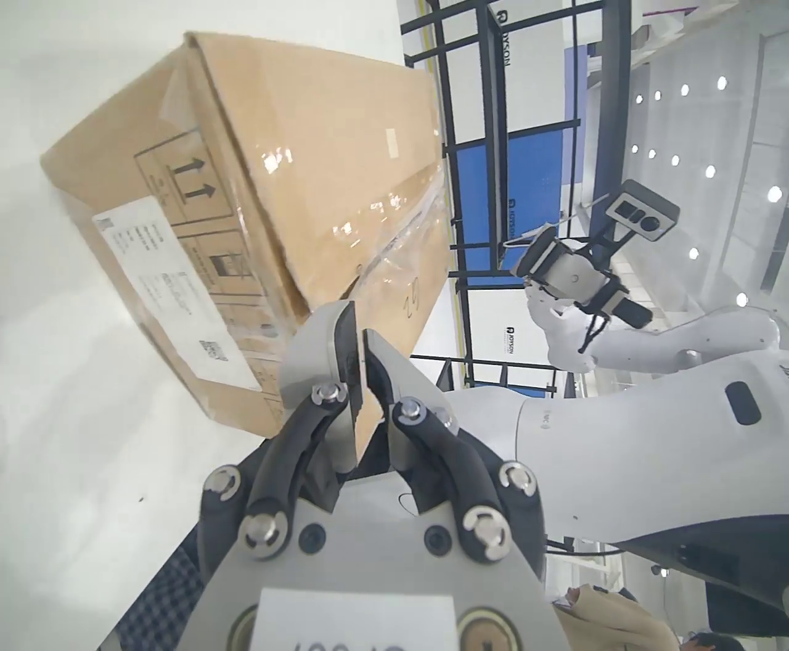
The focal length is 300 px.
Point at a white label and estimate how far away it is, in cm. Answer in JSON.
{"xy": [138, 233], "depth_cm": 15.0}
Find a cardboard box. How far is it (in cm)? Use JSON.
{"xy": [237, 188], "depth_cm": 11.1}
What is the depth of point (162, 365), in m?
0.240
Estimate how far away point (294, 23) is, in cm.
31.8
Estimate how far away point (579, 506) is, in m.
0.379
